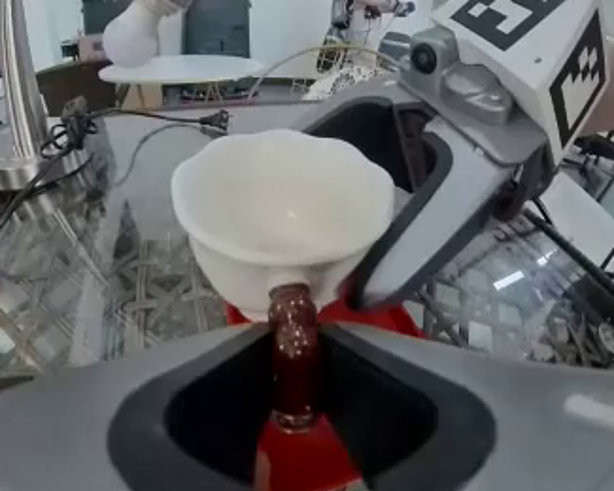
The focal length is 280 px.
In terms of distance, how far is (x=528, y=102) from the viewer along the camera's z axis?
0.320 ft

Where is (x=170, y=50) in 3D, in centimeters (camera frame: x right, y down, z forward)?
(-130.9, -182.2, 212.3)

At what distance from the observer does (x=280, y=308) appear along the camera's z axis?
0.112 meters

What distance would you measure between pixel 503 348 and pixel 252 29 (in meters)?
3.181

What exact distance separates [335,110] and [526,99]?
4.37 inches

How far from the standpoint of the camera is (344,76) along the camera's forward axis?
851 mm

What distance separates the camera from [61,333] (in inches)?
5.79

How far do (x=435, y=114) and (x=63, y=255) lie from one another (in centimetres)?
28.2

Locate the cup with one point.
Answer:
(284,208)

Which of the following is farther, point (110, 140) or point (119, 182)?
point (110, 140)

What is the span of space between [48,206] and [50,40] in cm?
238.0

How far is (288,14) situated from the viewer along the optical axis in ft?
7.684

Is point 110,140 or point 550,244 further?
point 110,140

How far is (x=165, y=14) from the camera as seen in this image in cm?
16.9

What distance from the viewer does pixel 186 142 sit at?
34.2 cm

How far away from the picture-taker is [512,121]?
0.359 ft

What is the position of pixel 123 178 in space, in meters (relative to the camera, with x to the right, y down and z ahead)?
(-0.199, -0.066, 0.269)

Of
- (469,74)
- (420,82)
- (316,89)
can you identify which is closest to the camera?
(469,74)
